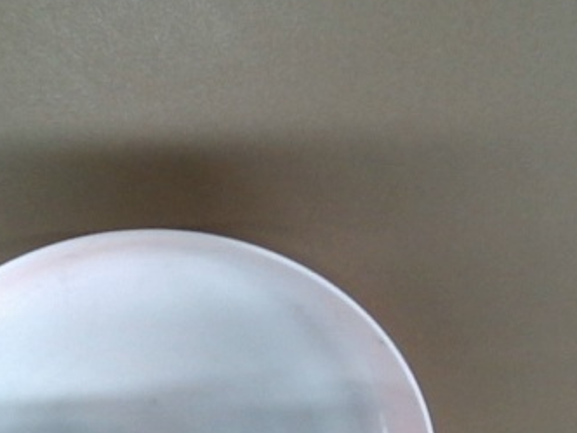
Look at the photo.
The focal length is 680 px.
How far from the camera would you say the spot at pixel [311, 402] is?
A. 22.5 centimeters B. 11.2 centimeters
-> A. 22.5 centimeters
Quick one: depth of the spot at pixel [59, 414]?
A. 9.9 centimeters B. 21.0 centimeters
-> B. 21.0 centimeters
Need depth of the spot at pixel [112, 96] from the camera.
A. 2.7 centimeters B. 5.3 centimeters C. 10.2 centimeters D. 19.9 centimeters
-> D. 19.9 centimeters
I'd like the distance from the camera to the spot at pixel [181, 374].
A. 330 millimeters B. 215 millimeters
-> B. 215 millimeters
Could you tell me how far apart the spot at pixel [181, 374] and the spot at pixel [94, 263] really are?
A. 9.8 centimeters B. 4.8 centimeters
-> B. 4.8 centimeters
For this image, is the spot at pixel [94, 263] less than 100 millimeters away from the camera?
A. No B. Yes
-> A. No
